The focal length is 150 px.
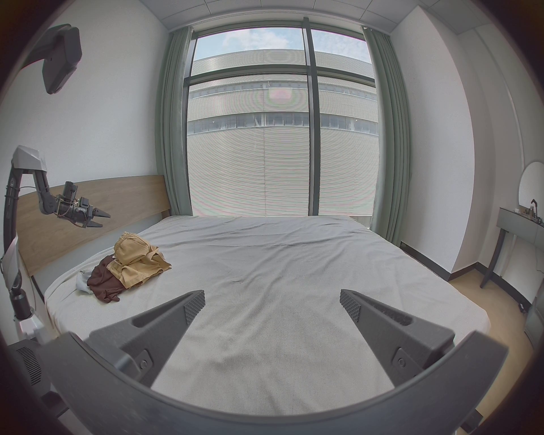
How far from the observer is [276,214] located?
1628 millimetres

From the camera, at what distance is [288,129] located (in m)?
1.40

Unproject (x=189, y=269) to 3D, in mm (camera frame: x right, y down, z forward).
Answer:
(-374, 237, 598)

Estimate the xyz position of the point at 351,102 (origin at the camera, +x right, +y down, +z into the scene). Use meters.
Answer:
(0.845, -1.215, 1.189)

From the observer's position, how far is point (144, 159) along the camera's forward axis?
116.0 cm

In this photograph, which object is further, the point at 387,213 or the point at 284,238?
the point at 387,213

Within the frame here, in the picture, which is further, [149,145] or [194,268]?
[149,145]

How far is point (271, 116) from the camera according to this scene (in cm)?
136.8

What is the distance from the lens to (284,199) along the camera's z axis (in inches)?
62.63

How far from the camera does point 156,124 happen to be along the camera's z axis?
1209 millimetres

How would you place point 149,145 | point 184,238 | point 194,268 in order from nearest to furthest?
point 194,268 < point 184,238 < point 149,145

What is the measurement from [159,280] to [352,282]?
2.570ft

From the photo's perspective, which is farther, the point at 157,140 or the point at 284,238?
the point at 157,140

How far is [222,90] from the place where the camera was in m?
1.28

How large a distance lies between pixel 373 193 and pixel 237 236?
4.769 feet

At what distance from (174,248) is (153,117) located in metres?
1.54

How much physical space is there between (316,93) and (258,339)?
184.6 centimetres

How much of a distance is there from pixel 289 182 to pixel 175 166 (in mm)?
1231

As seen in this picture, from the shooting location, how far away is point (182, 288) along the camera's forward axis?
48.0cm

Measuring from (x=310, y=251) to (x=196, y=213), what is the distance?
1.41m

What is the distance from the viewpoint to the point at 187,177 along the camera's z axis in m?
1.48

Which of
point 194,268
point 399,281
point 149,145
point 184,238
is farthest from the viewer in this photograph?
point 149,145

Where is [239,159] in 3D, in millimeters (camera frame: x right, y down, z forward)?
(-341, -621, 1482)
